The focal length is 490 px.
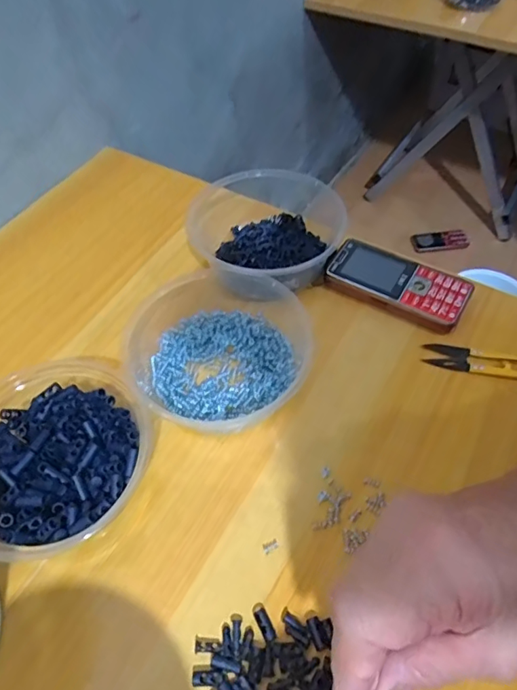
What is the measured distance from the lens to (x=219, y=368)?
0.42 meters

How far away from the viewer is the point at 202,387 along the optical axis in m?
0.40

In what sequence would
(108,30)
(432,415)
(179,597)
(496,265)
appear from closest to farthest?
(179,597) → (432,415) → (108,30) → (496,265)

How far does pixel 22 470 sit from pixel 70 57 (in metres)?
0.44

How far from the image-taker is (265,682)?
0.29 meters

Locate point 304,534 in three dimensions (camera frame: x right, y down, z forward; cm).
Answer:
(3.2, 13.2, 34.1)

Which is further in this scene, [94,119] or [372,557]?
[94,119]

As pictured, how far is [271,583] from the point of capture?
0.33 meters

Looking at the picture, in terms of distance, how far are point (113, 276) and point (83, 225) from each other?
0.265 feet

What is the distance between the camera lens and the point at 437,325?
43.4 cm

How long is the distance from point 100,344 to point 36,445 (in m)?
0.12

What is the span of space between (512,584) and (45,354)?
392 millimetres

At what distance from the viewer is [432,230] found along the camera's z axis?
125.4 cm

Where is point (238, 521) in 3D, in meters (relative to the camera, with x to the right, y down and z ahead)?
(-0.014, 0.125, 0.347)

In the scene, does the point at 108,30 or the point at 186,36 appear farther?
the point at 186,36

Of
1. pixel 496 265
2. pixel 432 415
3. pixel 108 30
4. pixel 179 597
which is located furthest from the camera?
pixel 496 265

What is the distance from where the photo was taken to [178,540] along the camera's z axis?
1.117 feet

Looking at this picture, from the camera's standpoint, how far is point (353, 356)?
1.380ft

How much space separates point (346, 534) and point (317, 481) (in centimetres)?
4.2

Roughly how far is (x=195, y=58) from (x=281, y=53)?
0.25m

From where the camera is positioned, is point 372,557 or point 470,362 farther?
point 470,362

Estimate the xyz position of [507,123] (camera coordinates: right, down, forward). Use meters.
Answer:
(0.649, -0.575, 1.275)

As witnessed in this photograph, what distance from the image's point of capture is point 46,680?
11.54 inches
